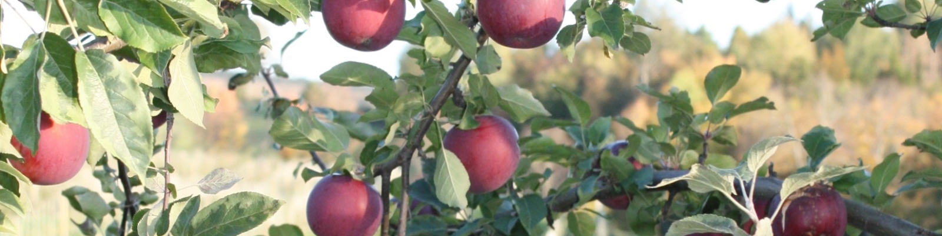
Tell me the distance from the camera to the thick branch seen at (x=431, y=111). Round it. Answer in a sentence.
Answer: The thick branch seen at (x=431, y=111) is at a depth of 127cm.
Tell me how far it is between the thin twig seen at (x=892, y=23) and pixel (x=418, y=114). Round it. Answer in a sentence.
Answer: The segment joining the thin twig seen at (x=892, y=23) and pixel (x=418, y=114) has a length of 55cm.
Could you estimate how far the dark red apple seen at (x=54, y=152) is from the camera? Round it. Answer in a sentence.
Answer: Looking through the camera, the dark red apple seen at (x=54, y=152) is about 109cm away.
